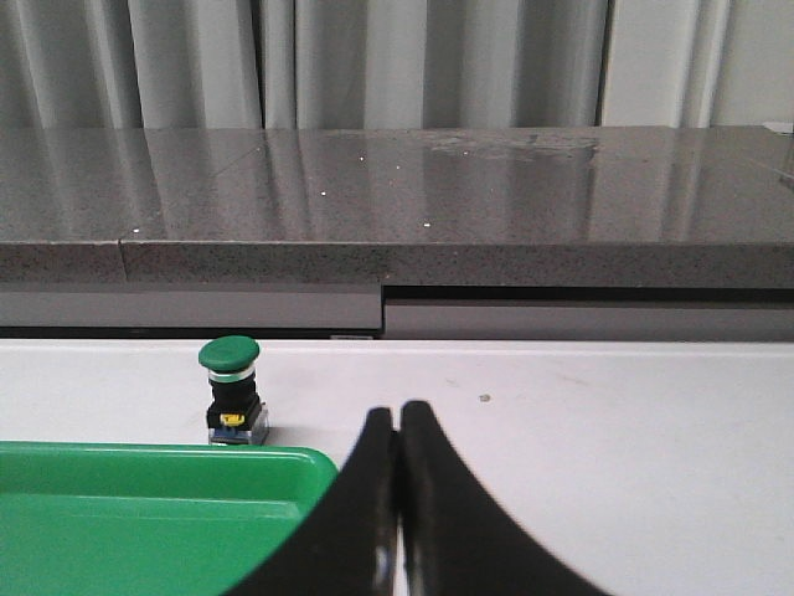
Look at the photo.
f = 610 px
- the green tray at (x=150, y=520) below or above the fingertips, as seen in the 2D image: Below
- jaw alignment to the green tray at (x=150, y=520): Left by 15 cm, down by 19 cm
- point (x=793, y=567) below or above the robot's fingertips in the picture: Below
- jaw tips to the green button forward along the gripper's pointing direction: 25 cm
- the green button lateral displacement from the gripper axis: Left by 11 cm
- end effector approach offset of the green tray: 19 cm
